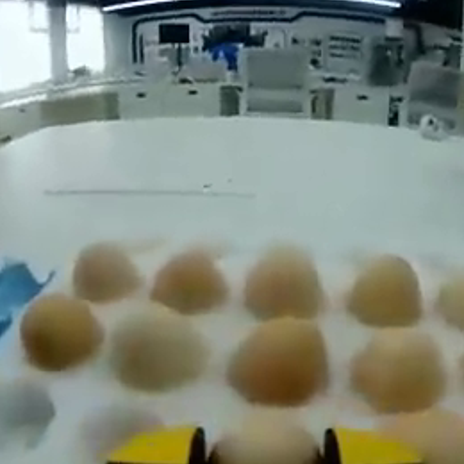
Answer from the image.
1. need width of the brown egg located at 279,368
0.039 meters.
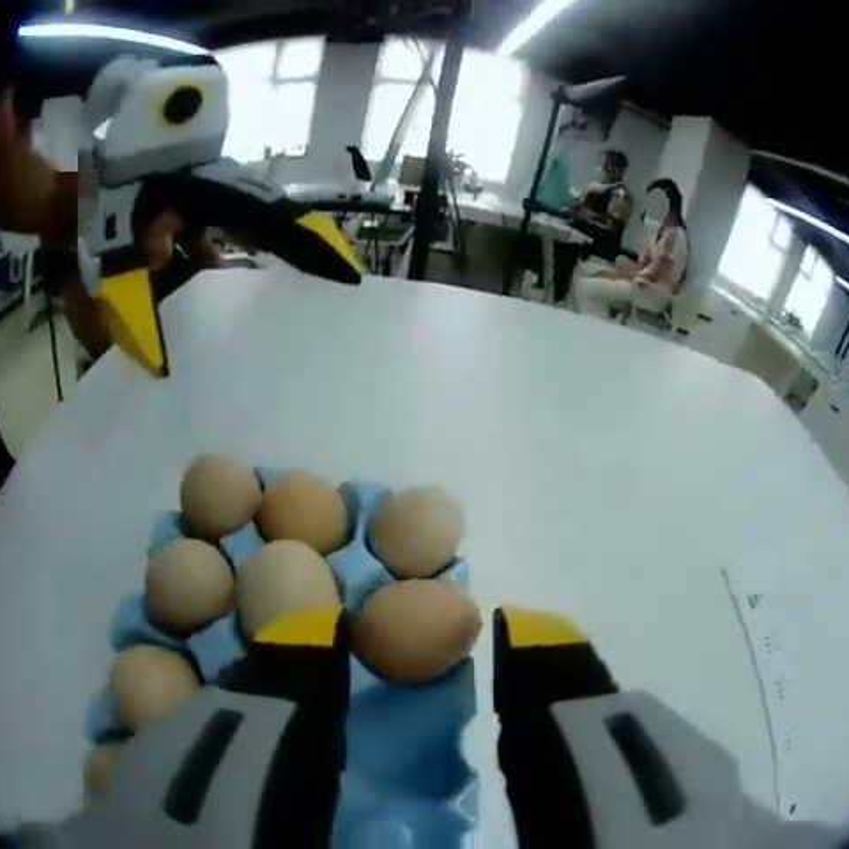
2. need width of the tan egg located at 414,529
0.038 meters.
